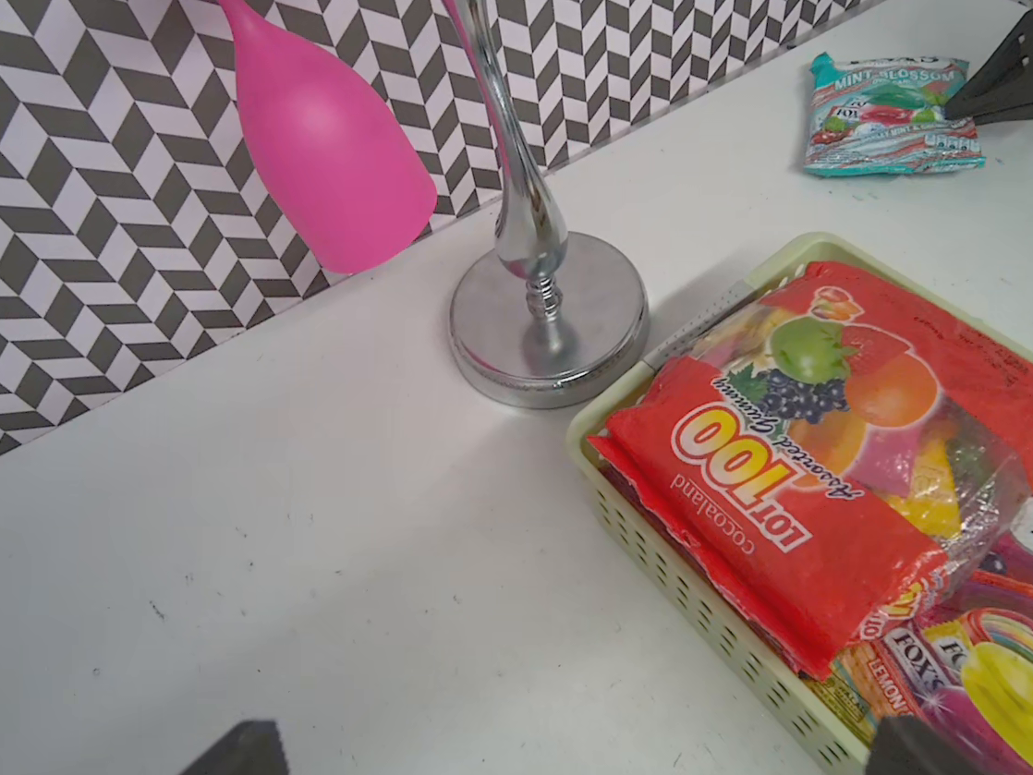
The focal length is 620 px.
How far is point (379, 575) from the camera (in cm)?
37.5
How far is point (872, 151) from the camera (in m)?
0.512
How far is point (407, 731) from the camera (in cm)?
32.5
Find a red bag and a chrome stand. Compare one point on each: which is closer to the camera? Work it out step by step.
Red bag: pixel (821, 451), depth ≈ 26.6 cm
Chrome stand: pixel (544, 308), depth ≈ 43.7 cm
Depths: 26.6 < 43.7
Closer: red bag
